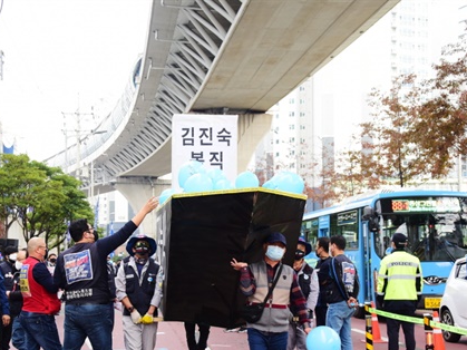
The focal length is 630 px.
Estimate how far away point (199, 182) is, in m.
6.90
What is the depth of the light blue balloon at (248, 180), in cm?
713.9
